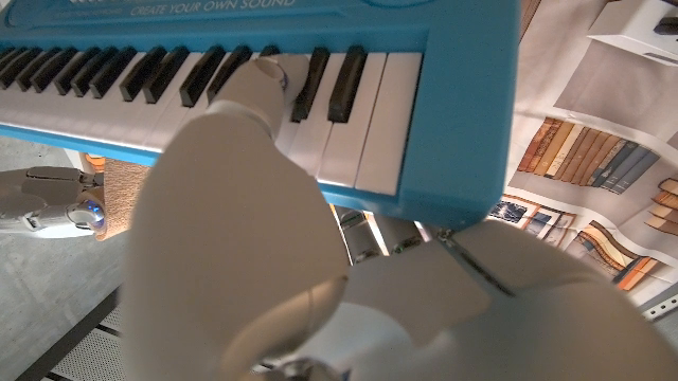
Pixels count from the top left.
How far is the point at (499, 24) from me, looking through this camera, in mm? 93 millimetres, roughly.
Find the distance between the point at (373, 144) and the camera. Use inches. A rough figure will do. Around 4 inches.
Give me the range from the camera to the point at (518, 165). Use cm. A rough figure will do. About 50 centimetres from the camera.
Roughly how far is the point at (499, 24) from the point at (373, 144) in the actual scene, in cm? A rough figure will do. approx 6 centimetres
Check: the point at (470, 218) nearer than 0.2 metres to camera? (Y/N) Y
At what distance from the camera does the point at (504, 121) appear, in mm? It's roughly 80 millimetres from the lens.
